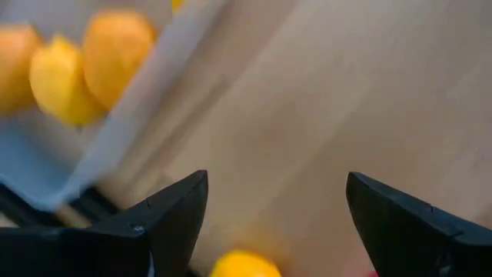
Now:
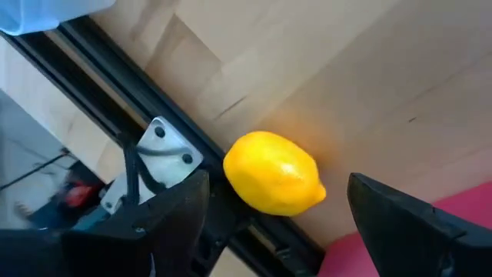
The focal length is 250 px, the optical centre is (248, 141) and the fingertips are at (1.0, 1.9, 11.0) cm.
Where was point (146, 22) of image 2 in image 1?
[136, 181]
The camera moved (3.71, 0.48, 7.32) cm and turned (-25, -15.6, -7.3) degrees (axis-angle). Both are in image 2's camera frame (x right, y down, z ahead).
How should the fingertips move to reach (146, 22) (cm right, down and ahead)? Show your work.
Match in image 1: (136, 181)
Lens distortion: small
Without the rotation = (136, 181) rotated by (25, 15.6, 7.3) degrees = (212, 61)
Disparity in x = 212 - 146 = 66 px
Pixels from centre = 212 - 248 = -36 px
Depth = (focal length * move right - pixels from centre * move ahead) / disparity = (250 * 3.71 - (-36) * 7.32) / 66 = (927.5 - (-263.52)) / 66 = 1191.02 / 66 = 18.0 cm
Right of the camera = (x - centre x) * depth / focal length = (146 - 248) * 18.0 / 250 = -7.3 cm
Down from the camera = (y - centre y) * depth / focal length = (22 - 141) * 18.0 / 250 = -8.6 cm
Offset = (right, down, depth) - fingertips = (-7.3, -8.6, 18.0) - (1.0, 1.9, 11.0) = (-8.3, -10.5, 7.0) cm
Between the fingers? no
